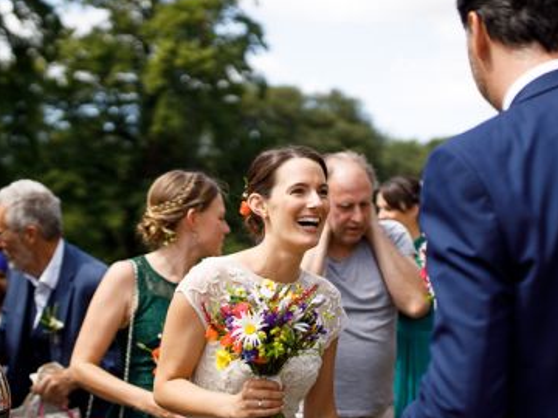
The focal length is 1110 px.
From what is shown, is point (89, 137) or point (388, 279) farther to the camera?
point (89, 137)

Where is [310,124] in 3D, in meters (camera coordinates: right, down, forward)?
(1.72, -4.55, 60.12)

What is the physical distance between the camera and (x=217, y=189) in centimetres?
478

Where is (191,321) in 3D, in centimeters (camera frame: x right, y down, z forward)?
(-28, 37, 361)

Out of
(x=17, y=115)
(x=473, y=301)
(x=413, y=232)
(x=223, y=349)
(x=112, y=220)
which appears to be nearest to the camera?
(x=473, y=301)

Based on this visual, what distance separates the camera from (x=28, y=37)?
32036mm

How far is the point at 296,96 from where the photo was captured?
63359 millimetres

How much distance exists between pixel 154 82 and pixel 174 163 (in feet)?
12.0

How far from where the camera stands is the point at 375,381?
17.8ft

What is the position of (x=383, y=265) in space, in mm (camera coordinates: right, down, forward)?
(526, 284, 5576)

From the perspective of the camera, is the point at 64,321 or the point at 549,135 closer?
the point at 549,135

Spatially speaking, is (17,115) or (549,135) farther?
(17,115)

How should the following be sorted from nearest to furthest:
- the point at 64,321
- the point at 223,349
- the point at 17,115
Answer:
1. the point at 223,349
2. the point at 64,321
3. the point at 17,115

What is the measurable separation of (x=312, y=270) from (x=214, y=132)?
34980 mm

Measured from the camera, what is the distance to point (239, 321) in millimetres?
3337

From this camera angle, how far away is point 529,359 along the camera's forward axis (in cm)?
208

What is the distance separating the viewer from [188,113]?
129 feet

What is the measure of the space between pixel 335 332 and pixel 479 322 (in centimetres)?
177

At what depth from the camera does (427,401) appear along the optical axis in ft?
7.03

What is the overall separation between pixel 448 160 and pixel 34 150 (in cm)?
3092

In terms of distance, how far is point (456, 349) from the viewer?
2071 mm

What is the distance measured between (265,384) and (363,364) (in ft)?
7.03

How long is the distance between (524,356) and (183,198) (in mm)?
2676
